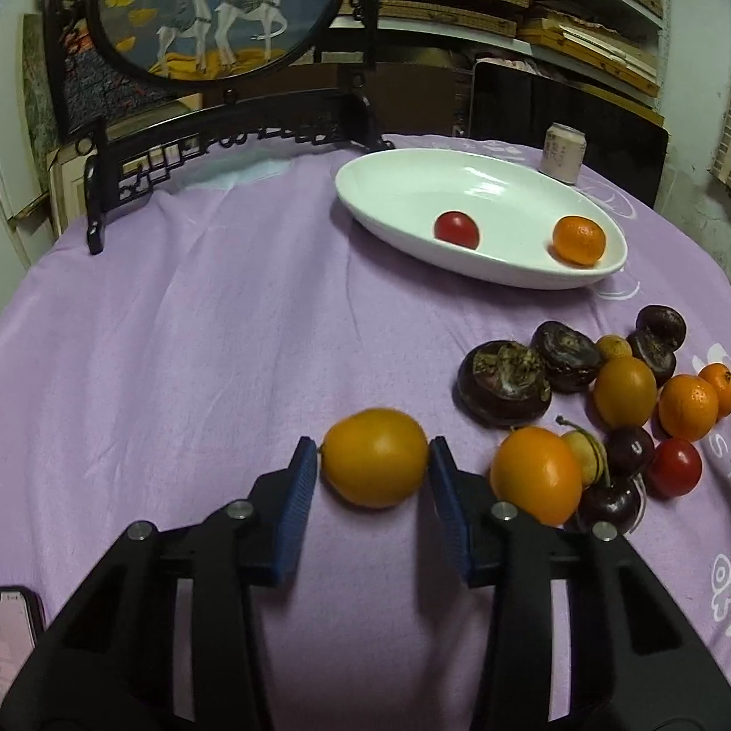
* **the purple fleece tabletop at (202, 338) compared to the tomato, nearer:** The purple fleece tabletop.
* **the glossy white oval plate compared to the dimpled mandarin, nearer:** The dimpled mandarin.
* **the smooth yellow-orange citrus aperture needed:** 3.6 centimeters.
* **depth of the smooth yellow-orange citrus:** 10.5 centimeters.
